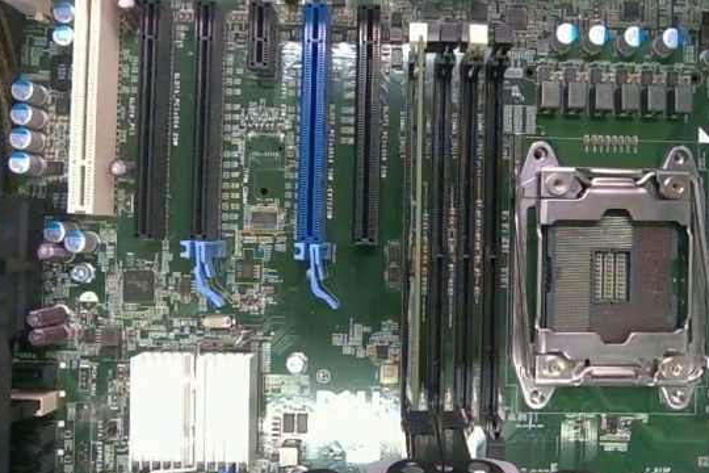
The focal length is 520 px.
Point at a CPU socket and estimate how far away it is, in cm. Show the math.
Pixel: (616, 305)
Opposite edges: (616, 385), (618, 169)
Size in pixels = √((618 - 616)² + (385 - 169)²) = 216 px
Actual size ≈ 8.3 cm
Distance = focal length × actual size / size in pixels = 520 × 8.3 / 216 = 20.0 cm
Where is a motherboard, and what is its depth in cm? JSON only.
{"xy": [365, 170], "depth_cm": 19.9}
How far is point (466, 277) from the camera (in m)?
0.20
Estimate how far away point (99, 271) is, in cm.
19.8
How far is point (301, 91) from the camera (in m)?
0.20
